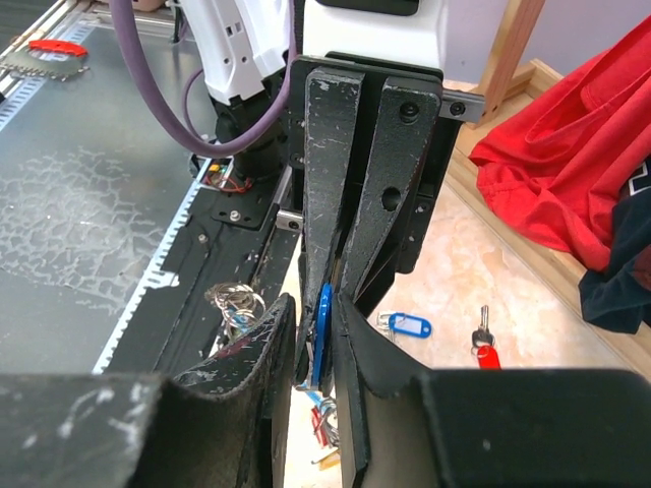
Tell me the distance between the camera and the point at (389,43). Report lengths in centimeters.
15.6 cm
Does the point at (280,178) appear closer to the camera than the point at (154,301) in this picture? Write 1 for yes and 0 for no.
0
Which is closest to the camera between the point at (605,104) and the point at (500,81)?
the point at (605,104)
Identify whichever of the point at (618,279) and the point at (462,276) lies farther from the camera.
the point at (462,276)
